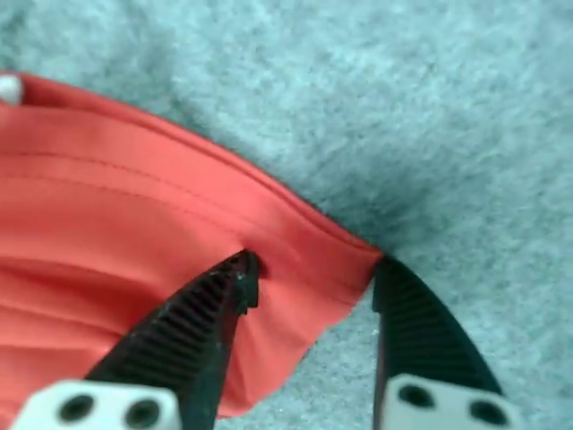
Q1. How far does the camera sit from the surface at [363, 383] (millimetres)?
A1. 147 mm

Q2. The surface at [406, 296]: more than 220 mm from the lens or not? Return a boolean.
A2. False

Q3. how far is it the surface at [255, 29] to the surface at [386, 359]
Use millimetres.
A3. 73 mm

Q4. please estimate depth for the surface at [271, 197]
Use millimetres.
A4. 102 mm

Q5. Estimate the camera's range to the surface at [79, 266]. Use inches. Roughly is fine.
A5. 5 in

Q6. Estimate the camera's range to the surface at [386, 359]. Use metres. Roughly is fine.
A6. 0.09 m

